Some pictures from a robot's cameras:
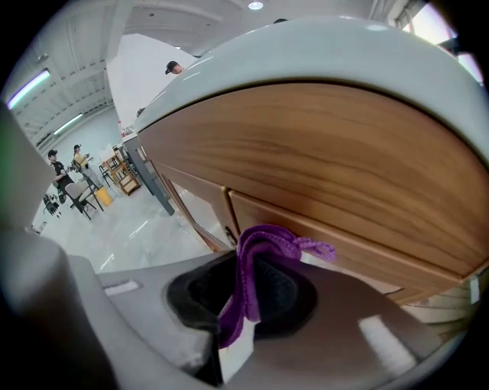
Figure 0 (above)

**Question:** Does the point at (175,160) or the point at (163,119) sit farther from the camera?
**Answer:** point at (175,160)

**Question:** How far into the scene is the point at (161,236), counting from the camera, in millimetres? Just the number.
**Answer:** 860

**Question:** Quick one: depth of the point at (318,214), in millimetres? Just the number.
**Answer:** 73

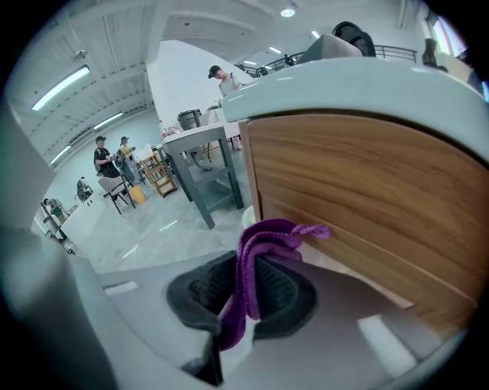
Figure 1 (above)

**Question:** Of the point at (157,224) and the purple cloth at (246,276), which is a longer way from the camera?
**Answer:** point at (157,224)

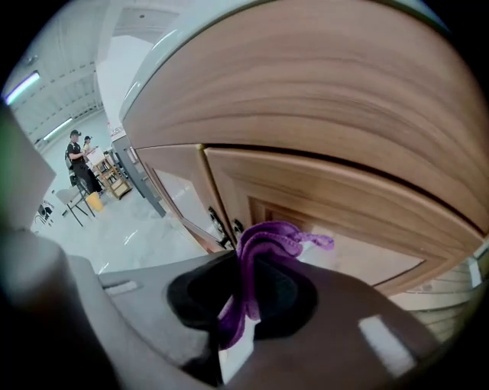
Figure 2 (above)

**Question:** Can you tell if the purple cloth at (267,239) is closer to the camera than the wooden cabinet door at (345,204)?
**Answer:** No

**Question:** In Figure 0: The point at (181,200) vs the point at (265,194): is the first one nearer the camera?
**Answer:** No

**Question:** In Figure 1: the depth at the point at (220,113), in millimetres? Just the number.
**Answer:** 1203

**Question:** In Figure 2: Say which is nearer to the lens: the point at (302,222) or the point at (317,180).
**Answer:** point at (317,180)

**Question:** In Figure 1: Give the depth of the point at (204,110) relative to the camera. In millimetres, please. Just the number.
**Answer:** 2694

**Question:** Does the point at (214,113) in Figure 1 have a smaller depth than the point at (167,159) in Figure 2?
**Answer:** No

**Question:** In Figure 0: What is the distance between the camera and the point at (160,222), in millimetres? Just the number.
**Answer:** 989

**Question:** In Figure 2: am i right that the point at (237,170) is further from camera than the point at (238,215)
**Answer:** No

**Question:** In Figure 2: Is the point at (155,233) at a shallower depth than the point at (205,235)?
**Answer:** No

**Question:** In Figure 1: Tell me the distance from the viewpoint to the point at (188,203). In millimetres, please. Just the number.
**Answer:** 1436

